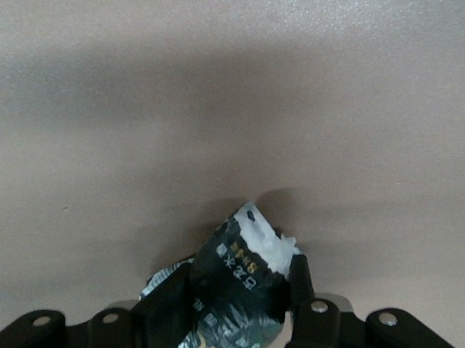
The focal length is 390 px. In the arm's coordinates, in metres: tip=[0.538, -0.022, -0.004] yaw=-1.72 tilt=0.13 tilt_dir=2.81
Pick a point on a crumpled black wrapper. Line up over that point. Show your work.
Crumpled black wrapper: pixel (244, 294)
Going straight down, the gripper lands at: (240, 276)
Error right in the picture ≈ 0.004 m
Error up in the picture ≈ 0.016 m, ignoring height (the point only appears below the landing spot because of the viewpoint)
Picture right, in the arm's axes = (cos(yaw), sin(yaw)) = (cos(-1.72), sin(-1.72)) = (-0.149, -0.989)
Picture up, in the arm's axes = (-sin(yaw), cos(yaw)) = (0.989, -0.149)
Move = error right × picture right + error up × picture up = 0.004 × (-0.149, -0.989) + 0.016 × (0.989, -0.149) = (0.015, -0.006) m
New position = tip + move = (0.538, -0.022) + (0.015, -0.006) = (0.553, -0.028) m
Length of the move = √(0.015² + (-0.006)²) = 0.016 m
Lined up already (within 0.02 m)? 0.016 < 0.02, so yes
